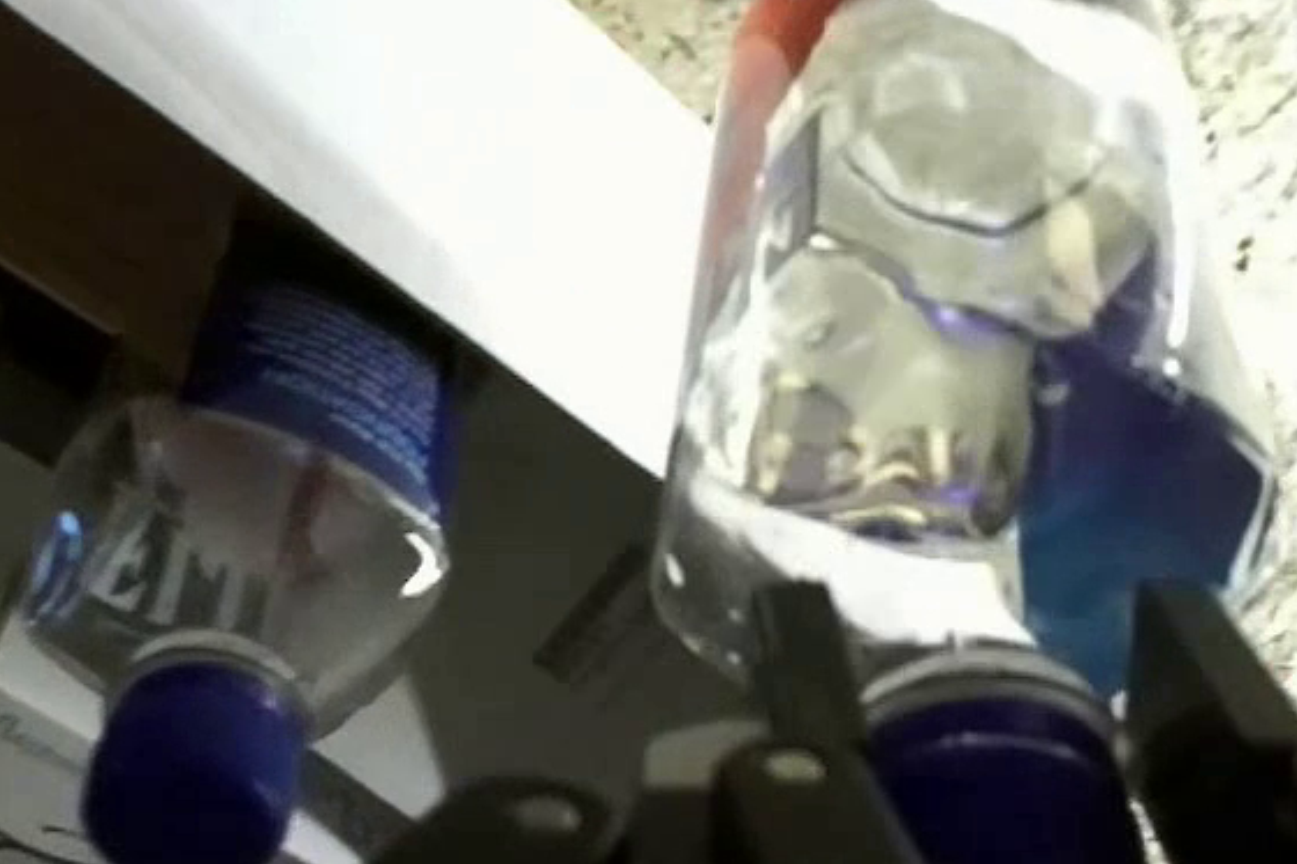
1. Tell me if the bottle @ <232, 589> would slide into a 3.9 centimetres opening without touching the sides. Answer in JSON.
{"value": false}
